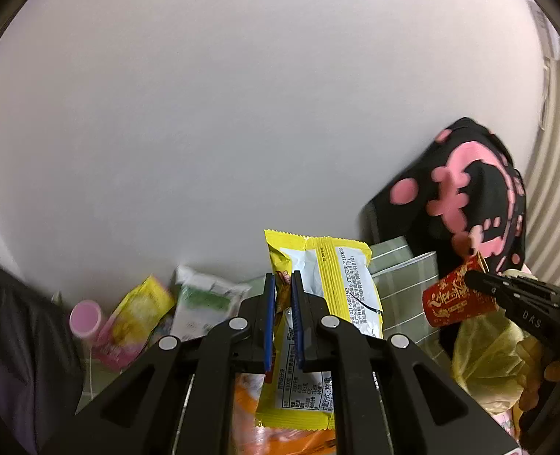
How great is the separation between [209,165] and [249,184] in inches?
1.75

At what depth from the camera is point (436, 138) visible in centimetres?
27.0

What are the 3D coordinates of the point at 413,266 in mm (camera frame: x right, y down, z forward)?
(180, 52, 263)

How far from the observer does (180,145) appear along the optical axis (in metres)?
0.17

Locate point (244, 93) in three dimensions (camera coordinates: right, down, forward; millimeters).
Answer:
(-29, -109, 160)

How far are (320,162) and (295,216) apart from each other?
2.71 inches

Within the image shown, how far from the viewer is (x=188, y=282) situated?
8.73 inches

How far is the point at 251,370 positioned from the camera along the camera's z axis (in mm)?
66

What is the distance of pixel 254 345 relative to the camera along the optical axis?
0.233 feet

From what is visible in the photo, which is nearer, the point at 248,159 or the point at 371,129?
the point at 248,159

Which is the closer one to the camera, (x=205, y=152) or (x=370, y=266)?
(x=205, y=152)

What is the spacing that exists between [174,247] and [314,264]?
163 millimetres

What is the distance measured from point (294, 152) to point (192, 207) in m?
0.11

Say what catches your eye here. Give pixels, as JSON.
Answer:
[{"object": "pink bottle", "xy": [86, 318]}, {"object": "orange packet", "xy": [283, 443]}]

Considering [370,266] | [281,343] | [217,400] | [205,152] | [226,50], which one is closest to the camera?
[217,400]

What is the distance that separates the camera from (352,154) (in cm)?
23.7

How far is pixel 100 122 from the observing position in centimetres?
12.2

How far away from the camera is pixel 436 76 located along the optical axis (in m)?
0.20
